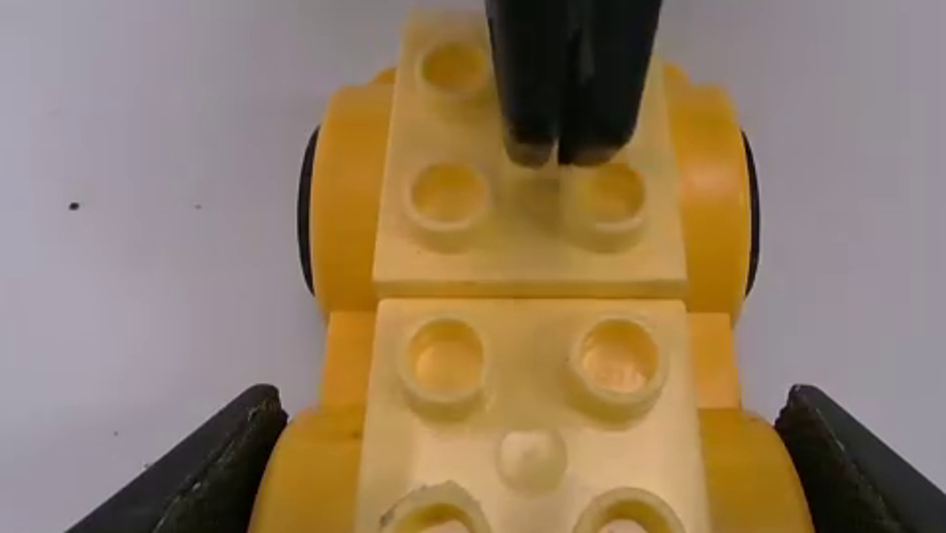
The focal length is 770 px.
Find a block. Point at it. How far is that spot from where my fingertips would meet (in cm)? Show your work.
Where the fingertips would meet: pixel (522, 433), depth ≈ 9.5 cm
Block: pixel (533, 486), depth ≈ 6.7 cm
Forward = object depth - fingertip depth = 6.7 - 9.5 = -2.8 cm
Right of the fingertips ≈ 0.1 cm
Down from the fingertips ≈ -0.5 cm
Straight-line distance = sqrt(forward^2 + right^2 + down^2) = sqrt((-2.8)^2 + 0.1^2 + (-0.5)^2) = 2.8 cm
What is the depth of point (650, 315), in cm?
7.7
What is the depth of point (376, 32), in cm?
14.9
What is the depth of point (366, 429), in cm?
7.0
